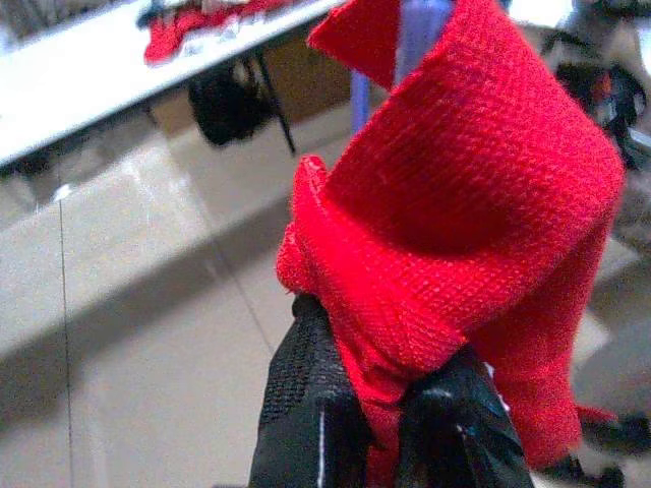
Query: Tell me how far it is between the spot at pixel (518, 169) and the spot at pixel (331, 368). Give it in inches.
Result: About 1.5in
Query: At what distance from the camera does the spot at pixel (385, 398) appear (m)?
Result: About 0.060m
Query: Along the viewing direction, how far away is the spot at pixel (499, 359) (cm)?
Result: About 9.2cm
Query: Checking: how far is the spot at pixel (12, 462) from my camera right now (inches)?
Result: About 38.3in
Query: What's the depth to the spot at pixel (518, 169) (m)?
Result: About 0.053m
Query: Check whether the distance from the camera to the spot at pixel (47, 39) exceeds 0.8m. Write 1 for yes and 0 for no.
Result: 1
